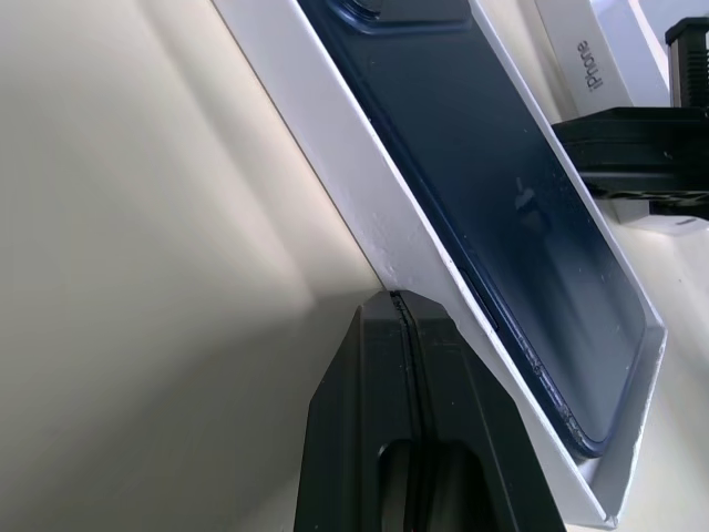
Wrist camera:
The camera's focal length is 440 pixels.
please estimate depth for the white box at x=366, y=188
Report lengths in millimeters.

96 mm

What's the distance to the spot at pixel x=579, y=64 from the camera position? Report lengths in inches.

10.5 in

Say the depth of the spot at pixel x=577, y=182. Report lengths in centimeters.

16.0 cm

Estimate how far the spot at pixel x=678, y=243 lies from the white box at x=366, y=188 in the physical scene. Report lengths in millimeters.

295 mm

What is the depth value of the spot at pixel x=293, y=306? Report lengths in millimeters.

94 mm

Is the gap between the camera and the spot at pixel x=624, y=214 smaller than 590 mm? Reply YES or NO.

YES

